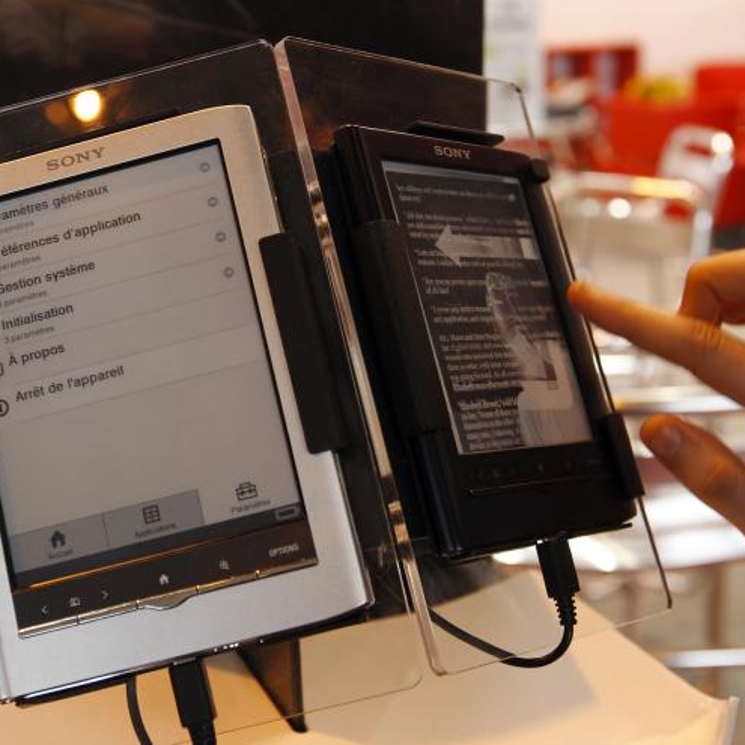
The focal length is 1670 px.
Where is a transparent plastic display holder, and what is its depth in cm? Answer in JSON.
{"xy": [429, 575], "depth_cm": 55.7}
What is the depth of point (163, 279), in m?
0.538
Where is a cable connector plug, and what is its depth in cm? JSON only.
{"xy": [560, 577], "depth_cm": 57.2}
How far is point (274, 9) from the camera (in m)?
0.656
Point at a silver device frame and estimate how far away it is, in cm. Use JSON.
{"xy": [315, 471], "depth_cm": 53.3}
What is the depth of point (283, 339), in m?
0.536
